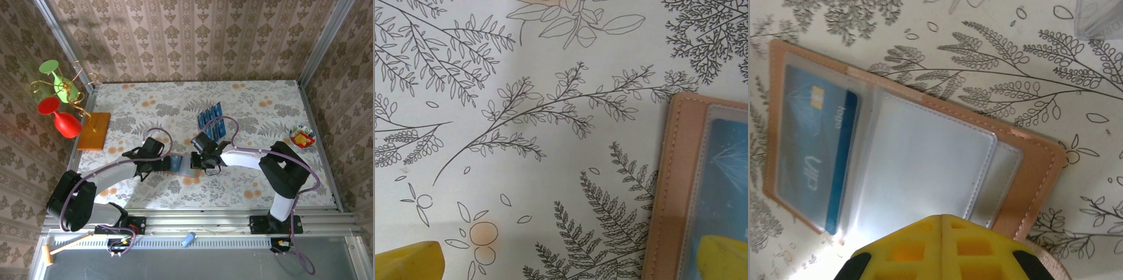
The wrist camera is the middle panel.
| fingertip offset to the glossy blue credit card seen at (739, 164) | Right by 7.6 centimeters, then up by 2.0 centimeters, then forward by 3.0 centimeters |
